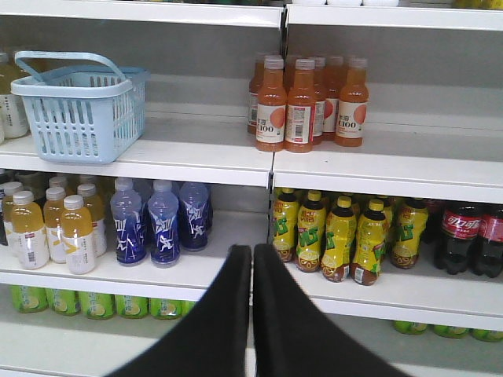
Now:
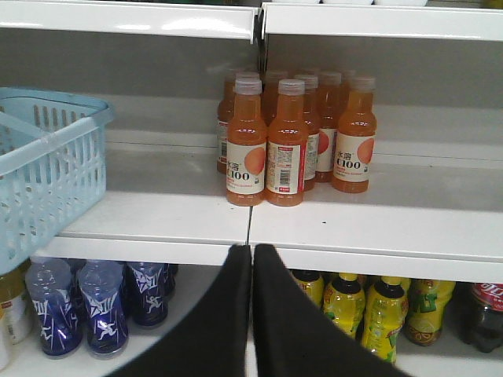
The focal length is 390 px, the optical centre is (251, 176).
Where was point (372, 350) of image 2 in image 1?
[362, 262]
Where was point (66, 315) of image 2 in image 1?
[137, 233]
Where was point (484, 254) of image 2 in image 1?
[438, 180]
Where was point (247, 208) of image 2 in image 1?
[271, 153]
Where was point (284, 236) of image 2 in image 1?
[297, 167]
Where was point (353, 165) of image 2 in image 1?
[350, 125]
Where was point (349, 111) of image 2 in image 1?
[348, 84]
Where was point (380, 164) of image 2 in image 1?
[372, 130]
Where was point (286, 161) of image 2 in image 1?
[300, 118]
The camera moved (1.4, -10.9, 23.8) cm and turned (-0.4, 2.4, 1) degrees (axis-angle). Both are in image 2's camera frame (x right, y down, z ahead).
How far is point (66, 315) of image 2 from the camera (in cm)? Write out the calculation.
Match in image 1: (137, 233)
Lens distortion: small
With the camera's turn undone = (137, 233) rotated by (0.4, -2.4, -1) degrees = (120, 233)
Parallax in y = 233 - 315 = -82 px
Pixels from centre = 233 - 176 = 57 px
Depth = (focal length * move down - pixels from centre * move ahead) / parallax = (390 * (-10.9) - 57 * 23.8) / (-82) = (-4251 - 1356.6) / (-82) = -5607.6 / (-82) = 68.4 cm
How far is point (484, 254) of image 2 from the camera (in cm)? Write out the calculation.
Match in image 1: (438, 180)
Lens distortion: small
With the camera's turn undone = (438, 180) rotated by (0.4, -2.4, -1) degrees = (418, 174)
Parallax in y = 174 - 254 = -80 px
Pixels from centre = 174 - 176 = -2 px
Depth = (focal length * move down - pixels from centre * move ahead) / parallax = (390 * (-10.9) - (-2) * 23.8) / (-80) = (-4251 - (-47.6)) / (-80) = -4203.4 / (-80) = 52.5 cm
